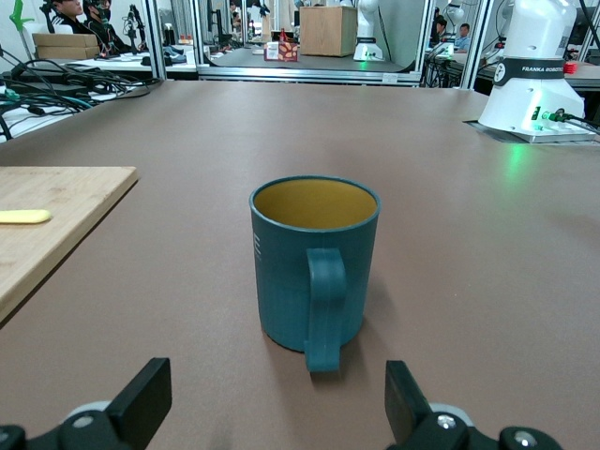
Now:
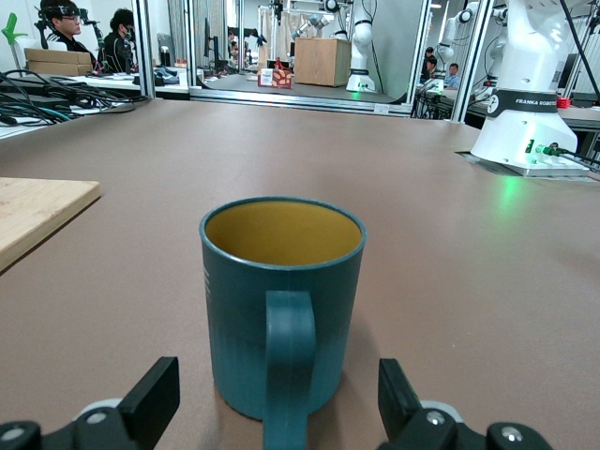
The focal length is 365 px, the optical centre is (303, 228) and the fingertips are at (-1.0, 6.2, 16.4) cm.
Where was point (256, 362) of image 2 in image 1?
[299, 305]
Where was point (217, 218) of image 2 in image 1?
[262, 194]
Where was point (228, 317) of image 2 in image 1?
[276, 271]
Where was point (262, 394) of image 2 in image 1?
[303, 330]
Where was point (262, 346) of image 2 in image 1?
[303, 292]
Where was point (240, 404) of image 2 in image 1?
[285, 340]
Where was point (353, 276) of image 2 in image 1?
[371, 236]
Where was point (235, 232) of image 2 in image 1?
[276, 204]
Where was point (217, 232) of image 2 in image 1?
[263, 205]
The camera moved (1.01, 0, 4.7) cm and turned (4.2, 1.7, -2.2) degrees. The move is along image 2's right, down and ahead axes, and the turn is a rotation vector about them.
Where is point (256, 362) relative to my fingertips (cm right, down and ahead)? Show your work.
In image 1: (299, 305)
Lens distortion: small
Without the rotation = (299, 305) rotated by (-4.2, -1.7, 2.2) degrees = (284, 333)
Shift in y = 333 − 362 = -29 px
Pixels from centre = 333 − 228 = 105 px
Depth = (focal length × move down − pixels from centre × move ahead) ÷ shift = (365 × 0 − 105 × 4.7) ÷ (-29) = (0 − 493.5) ÷ (-29) = -493.5 ÷ (-29) = 17.0 cm
Right of the camera = (x − centre x) × depth ÷ focal length = (256 − 303) × 17.0 ÷ 365 = -2.2 cm
Down from the camera = (y − centre y) × depth ÷ focal length = (362 − 228) × 17.0 ÷ 365 = 6.2 cm
From the fingertips = (right, down, depth) − fingertips = (-2.2, 6.2, 17.0) − (-1.0, 6.2, 16.4) = (-1.2, 0.0, 0.6) cm
Would the fingertips close on that exact spot? maybe
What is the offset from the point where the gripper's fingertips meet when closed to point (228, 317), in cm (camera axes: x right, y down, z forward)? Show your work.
In image 1: (276, 271)
Lens distortion: small
Without the rotation = (276, 271) rotated by (-4.2, -1.7, 2.2) degrees = (263, 297)
Shift in x = 263 − 228 = 35 px
Pixels from centre = 263 − 303 = -40 px
Depth = (focal length × move right − pixels from centre × move ahead) ÷ shift = (365 × 1.01 − (-40) × 4.7) ÷ 35 = (368.65 − (-188)) ÷ 35 = 556.65 ÷ 35 = 15.9 cm
Right of the camera = (x − centre x) × depth ÷ focal length = (228 − 303) × 15.9 ÷ 365 = -3.3 cm
Down from the camera = (y − centre y) × depth ÷ focal length = (317 − 228) × 15.9 ÷ 365 = 3.9 cm
From the fingertips = (right, down, depth) − fingertips = (-3.3, 3.9, 15.9) − (-1.0, 6.2, 16.4) = (-2.3, -2.3, -0.5) cm
Would the fingertips close on that exact spot? no
